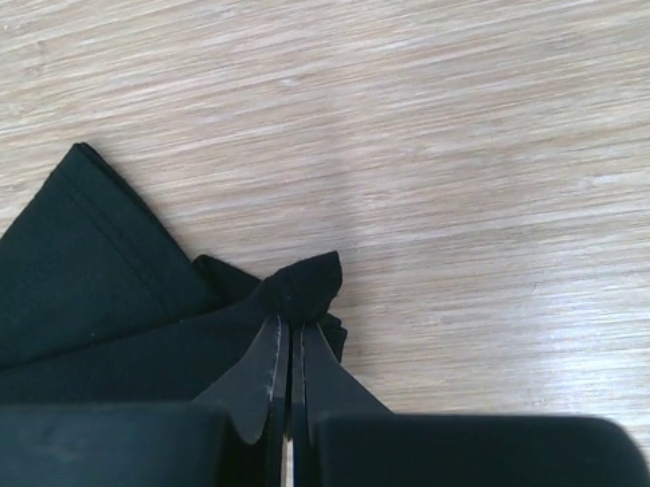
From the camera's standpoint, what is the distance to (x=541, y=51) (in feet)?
0.686

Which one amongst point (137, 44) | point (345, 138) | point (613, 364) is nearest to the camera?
point (613, 364)

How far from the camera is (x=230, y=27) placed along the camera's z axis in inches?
9.28

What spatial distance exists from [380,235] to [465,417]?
18.1 centimetres

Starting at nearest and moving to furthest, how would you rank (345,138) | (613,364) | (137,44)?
1. (613,364)
2. (345,138)
3. (137,44)

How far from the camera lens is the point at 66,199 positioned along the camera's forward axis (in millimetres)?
239

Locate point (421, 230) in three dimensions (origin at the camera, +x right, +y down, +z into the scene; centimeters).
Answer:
(3.8, -0.5, 21.2)

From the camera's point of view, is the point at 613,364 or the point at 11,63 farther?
the point at 11,63

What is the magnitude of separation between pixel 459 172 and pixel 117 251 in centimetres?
15.1

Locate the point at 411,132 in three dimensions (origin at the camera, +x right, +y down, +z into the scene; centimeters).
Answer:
(3.5, -4.5, 21.6)

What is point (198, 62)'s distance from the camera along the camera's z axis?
238mm

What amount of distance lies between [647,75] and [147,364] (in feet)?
0.759

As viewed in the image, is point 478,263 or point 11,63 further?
point 11,63

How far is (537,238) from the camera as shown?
0.203m

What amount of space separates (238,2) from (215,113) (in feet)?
0.166

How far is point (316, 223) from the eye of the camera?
22.0cm

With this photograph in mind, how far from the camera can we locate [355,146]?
220mm

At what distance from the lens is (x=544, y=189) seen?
0.670 ft

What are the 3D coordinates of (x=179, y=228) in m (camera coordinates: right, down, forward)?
(-0.065, -0.006, 0.232)

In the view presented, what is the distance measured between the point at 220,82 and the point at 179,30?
0.034 m

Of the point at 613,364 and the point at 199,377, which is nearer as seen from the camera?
the point at 613,364

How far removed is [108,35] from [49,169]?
7.0 centimetres

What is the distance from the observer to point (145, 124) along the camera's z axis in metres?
0.240
